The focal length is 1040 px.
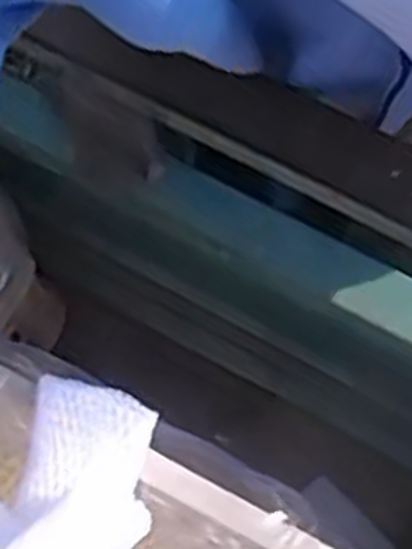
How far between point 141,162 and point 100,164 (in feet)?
0.113

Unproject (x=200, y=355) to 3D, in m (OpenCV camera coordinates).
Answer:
(-0.005, 0.075, 0.963)

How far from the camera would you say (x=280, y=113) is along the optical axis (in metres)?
0.524

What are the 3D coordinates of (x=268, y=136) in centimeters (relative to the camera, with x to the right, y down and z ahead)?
(3.2, -6.8, 52.2)

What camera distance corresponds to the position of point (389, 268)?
24.53 inches

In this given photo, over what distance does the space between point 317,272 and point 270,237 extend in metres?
0.037

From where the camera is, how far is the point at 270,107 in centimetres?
52.5

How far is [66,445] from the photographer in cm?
54.5

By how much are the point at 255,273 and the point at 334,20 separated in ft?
1.031

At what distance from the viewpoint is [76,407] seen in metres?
0.547

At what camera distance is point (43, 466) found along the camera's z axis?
0.552 m

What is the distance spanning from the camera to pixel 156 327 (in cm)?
96.5

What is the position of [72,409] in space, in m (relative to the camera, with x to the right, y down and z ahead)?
(-0.069, 0.071, 0.548)

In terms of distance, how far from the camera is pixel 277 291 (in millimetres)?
737

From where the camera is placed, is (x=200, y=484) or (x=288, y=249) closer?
(x=200, y=484)

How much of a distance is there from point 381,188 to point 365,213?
0.015m

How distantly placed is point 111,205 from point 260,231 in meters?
0.124

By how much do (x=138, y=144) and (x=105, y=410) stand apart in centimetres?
16.8

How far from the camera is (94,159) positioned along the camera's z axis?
26.33 inches
